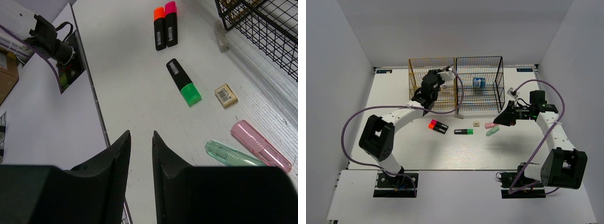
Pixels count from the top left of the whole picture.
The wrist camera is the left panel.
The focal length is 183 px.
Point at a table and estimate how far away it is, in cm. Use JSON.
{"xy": [126, 89], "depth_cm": 42.6}
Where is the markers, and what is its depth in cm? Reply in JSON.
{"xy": [165, 30], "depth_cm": 39.4}
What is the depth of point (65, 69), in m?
0.596
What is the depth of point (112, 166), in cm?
8.3
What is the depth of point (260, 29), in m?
0.278
